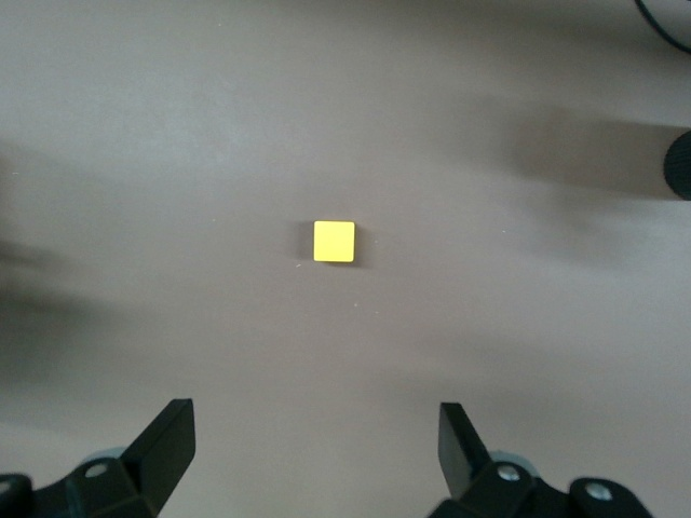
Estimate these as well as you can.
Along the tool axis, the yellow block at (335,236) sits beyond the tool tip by 36.2 centimetres.
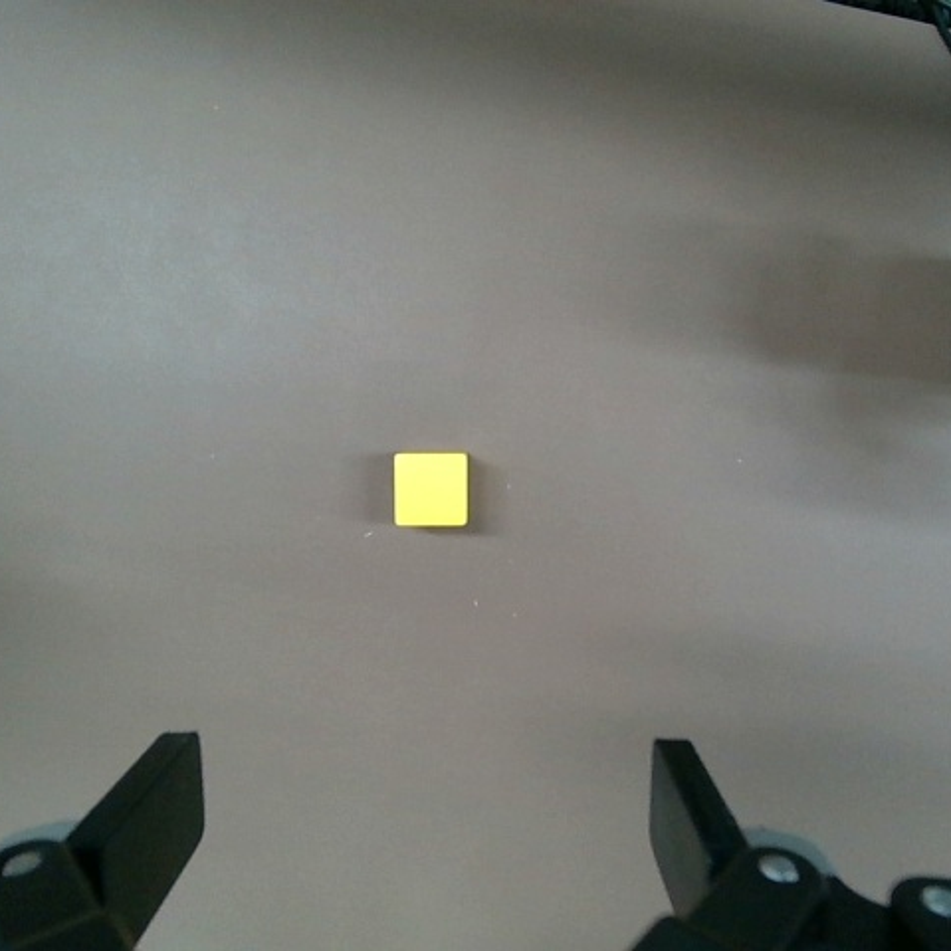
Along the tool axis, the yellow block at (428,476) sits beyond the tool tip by 36.3 centimetres.
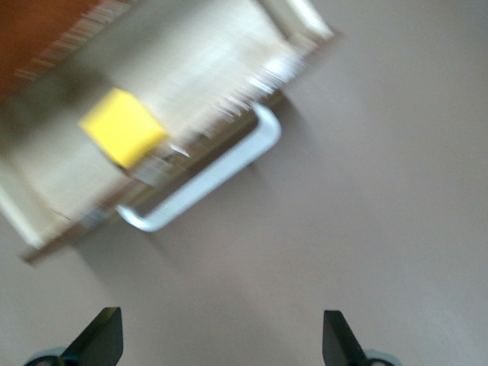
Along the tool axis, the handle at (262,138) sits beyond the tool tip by 15.9 centimetres.
